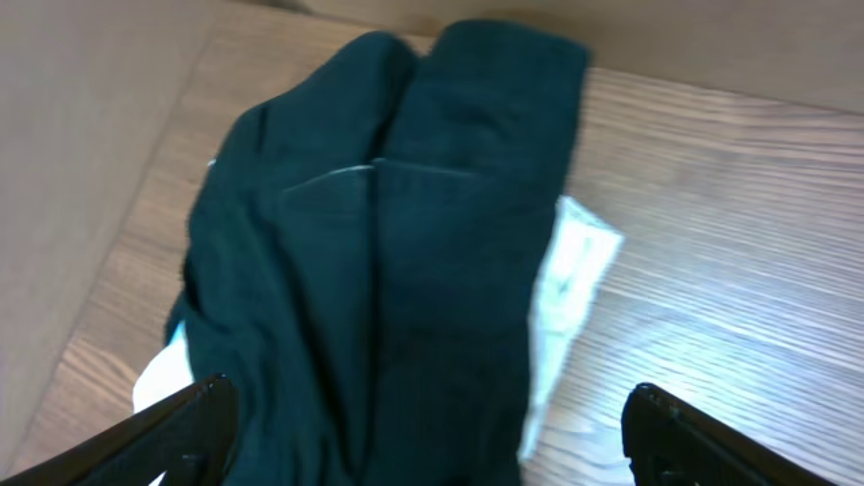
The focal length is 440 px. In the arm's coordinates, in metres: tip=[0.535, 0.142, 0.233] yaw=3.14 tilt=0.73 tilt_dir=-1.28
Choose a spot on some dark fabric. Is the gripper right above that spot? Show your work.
Dark fabric: pixel (373, 215)
Where the gripper would land: (501, 370)
Offset right in the picture ≈ -0.072 m
Offset up in the picture ≈ 0.088 m
Picture right, in the arm's axes = (cos(yaw), sin(yaw)) = (cos(3.14), sin(3.14)) = (-1.000, 0.002)
Picture up, in the arm's axes = (-sin(yaw), cos(yaw)) = (-0.002, -1.000)
Move = offset right × picture right + offset up × picture up = -0.072 × (-1.000, 0.002) + 0.088 × (-0.002, -1.000) = (0.072, -0.088) m
Target = tip + move = (0.535, 0.142) + (0.072, -0.088) = (0.607, 0.054) m
Distance to move = √(0.072² + (-0.088)²) = 0.114 m
Lined up (within 0.02 m)? 0.114 ≥ 0.02, so no
